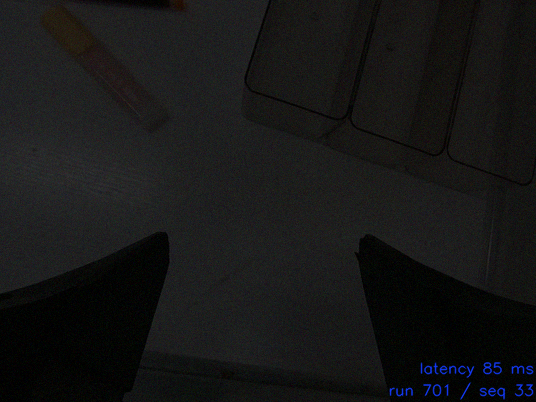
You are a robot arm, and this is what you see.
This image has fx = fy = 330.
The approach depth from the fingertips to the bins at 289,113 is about 12.3 cm.
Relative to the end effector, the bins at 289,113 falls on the right.
